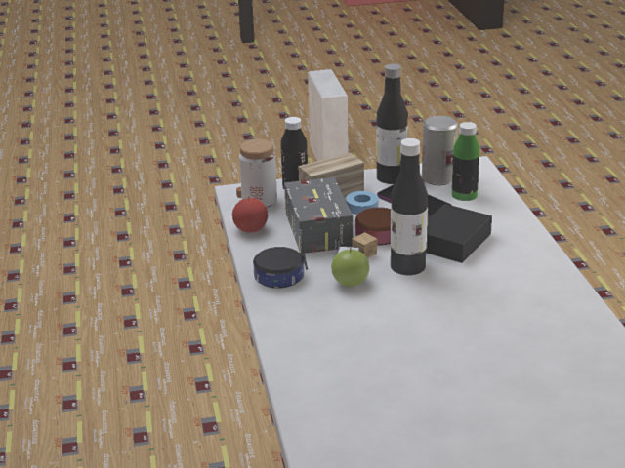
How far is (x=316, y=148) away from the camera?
368.4cm

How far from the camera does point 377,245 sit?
6.194 ft

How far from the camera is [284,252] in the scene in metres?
1.806

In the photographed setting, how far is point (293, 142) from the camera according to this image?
2.025 meters

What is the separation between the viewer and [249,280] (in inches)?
70.74

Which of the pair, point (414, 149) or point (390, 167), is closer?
point (414, 149)

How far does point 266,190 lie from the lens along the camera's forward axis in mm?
1997

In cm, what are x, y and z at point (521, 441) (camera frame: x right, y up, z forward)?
(27.8, -27.6, 142.6)

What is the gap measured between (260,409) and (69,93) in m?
2.210

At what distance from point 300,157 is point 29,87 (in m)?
2.651

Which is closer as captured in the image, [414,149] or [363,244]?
[414,149]

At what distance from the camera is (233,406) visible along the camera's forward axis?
8.369 feet

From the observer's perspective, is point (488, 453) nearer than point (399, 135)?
Yes

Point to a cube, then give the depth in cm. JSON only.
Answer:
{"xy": [365, 244], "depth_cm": 183.2}

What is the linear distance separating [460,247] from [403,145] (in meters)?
0.223

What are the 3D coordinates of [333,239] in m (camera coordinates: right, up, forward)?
(0.037, -0.009, 1.867)

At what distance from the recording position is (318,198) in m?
1.910

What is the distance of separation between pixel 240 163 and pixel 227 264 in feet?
3.810
